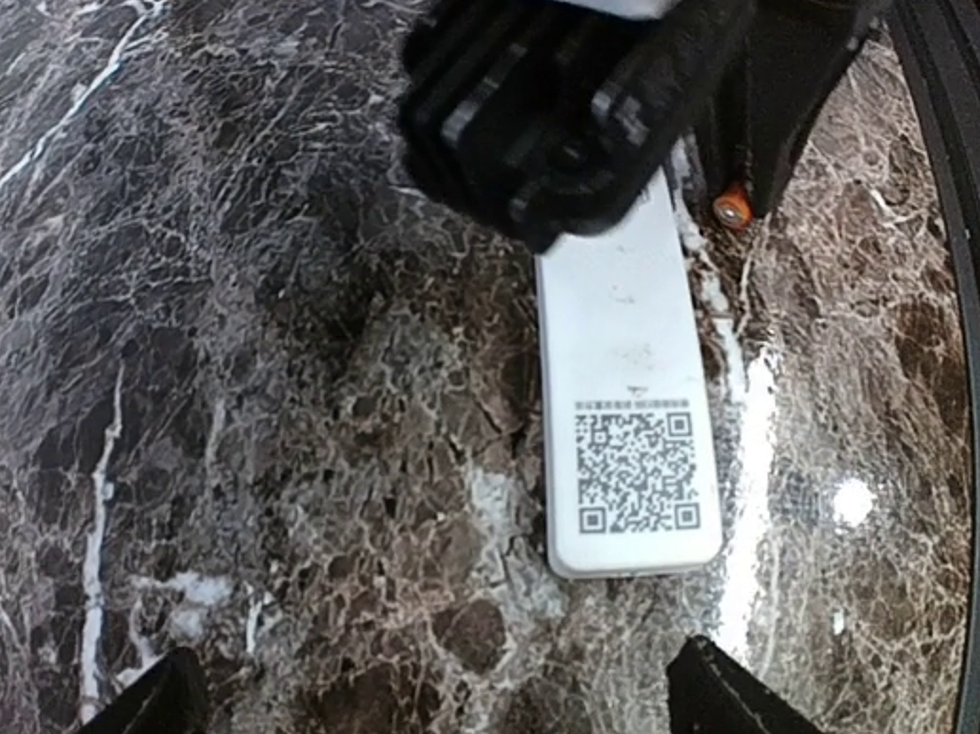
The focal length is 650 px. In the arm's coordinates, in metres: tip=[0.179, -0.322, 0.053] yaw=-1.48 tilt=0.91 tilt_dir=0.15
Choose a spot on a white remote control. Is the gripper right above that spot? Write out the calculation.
White remote control: at (634, 492)
Where the gripper would land: (457, 676)
Gap right in the image ≈ 0.037 m
Gap up in the image ≈ 0.035 m
Image right, in the arm's axes = (cos(yaw), sin(yaw)) = (cos(-1.48), sin(-1.48)) = (0.091, -0.996)
Image up, in the arm's axes = (-sin(yaw), cos(yaw)) = (0.996, 0.091)
Move = gap right × image right + gap up × image up = 0.037 × (0.091, -0.996) + 0.035 × (0.996, 0.091) = (0.038, -0.034) m
New position = tip + move = (0.179, -0.322) + (0.038, -0.034) = (0.217, -0.356) m
Length of the move = √(0.038² + (-0.034)²) = 0.051 m
Lined up (within 0.02 m)? 0.051 ≥ 0.02, so no
